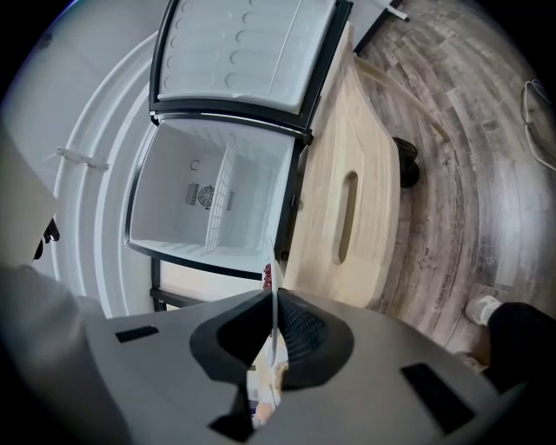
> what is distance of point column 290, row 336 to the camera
~8.3cm
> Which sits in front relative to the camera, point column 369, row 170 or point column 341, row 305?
Point column 341, row 305
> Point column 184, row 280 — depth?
~107.2cm
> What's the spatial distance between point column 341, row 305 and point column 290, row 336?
~4.7cm
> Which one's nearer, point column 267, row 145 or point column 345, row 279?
Point column 345, row 279
